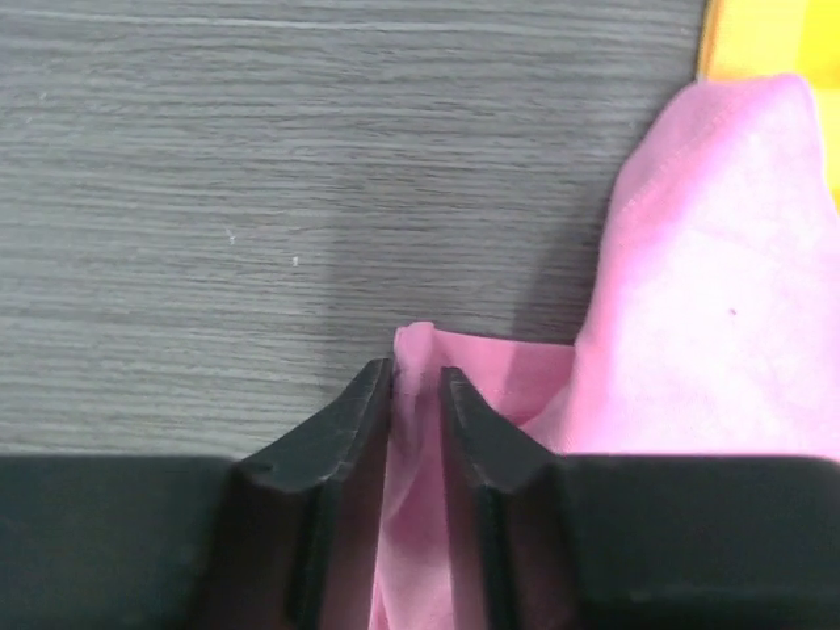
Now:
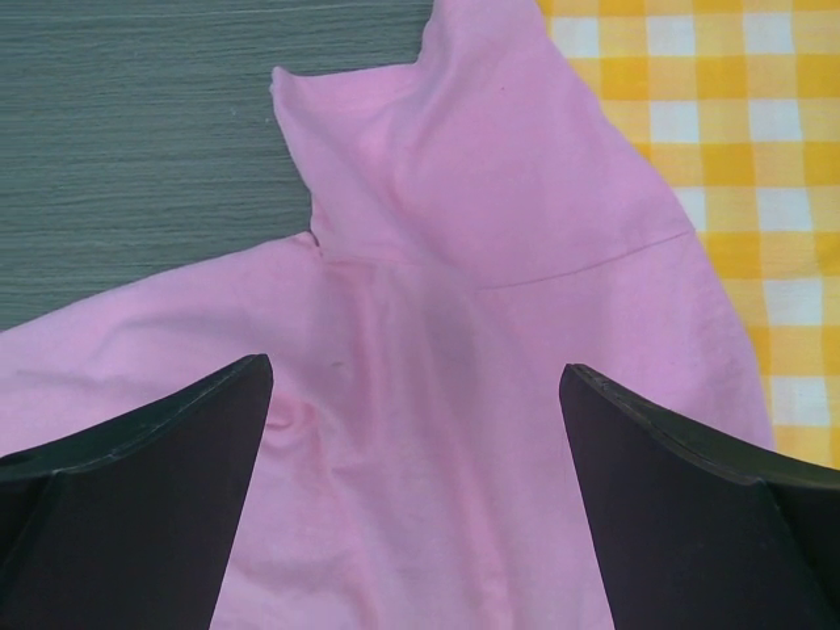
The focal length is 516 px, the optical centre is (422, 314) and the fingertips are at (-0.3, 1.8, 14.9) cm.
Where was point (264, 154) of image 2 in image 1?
[290, 329]
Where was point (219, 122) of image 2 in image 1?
[205, 256]
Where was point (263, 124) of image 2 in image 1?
[287, 267]
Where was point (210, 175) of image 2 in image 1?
[189, 359]
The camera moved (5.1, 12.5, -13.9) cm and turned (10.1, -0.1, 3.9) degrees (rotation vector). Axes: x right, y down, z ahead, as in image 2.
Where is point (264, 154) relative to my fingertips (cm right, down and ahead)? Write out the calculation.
Same point in image 1: (290, 329)
Lens distortion: small
With the camera's turn undone = (290, 329) rotated by (-10.1, 0.1, -3.9) degrees = (292, 431)
Parallax in y = 431 - 154 = 277 px
Pixels from centre = 431 - 314 = 117 px
Depth = (focal length * move down - pixels from centre * move ahead) / parallax = (516 * 12.5 - 117 * (-13.9)) / 277 = (6450 - (-1626.3)) / 277 = 8076.3 / 277 = 29.2 cm
Right of the camera = (x - centre x) * depth / focal length = (264 - 422) * 29.2 / 516 = -8.9 cm
Down from the camera = (y - centre y) * depth / focal length = (154 - 314) * 29.2 / 516 = -9.1 cm
From the fingertips = (right, down, depth) - fingertips = (-8.9, -9.1, 29.2) - (-0.3, 1.8, 14.9) = (-8.6, -10.9, 14.3) cm
Between the fingers? no
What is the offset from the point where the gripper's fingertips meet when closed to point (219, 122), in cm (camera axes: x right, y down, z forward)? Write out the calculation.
Same point in image 1: (205, 256)
Lens distortion: small
With the camera's turn undone = (205, 256) rotated by (-10.1, 0.1, -3.9) degrees = (206, 362)
Parallax in y = 362 - 122 = 240 px
Pixels from centre = 362 - 314 = 48 px
Depth = (focal length * move down - pixels from centre * move ahead) / parallax = (516 * 12.5 - 48 * (-13.9)) / 240 = (6450 - (-667.2)) / 240 = 7117.2 / 240 = 29.7 cm
Right of the camera = (x - centre x) * depth / focal length = (219 - 422) * 29.7 / 516 = -11.7 cm
Down from the camera = (y - centre y) * depth / focal length = (122 - 314) * 29.7 / 516 = -11.1 cm
From the fingertips = (right, down, depth) - fingertips = (-11.7, -11.1, 29.7) - (-0.3, 1.8, 14.9) = (-11.4, -12.9, 14.8) cm
Between the fingers? no
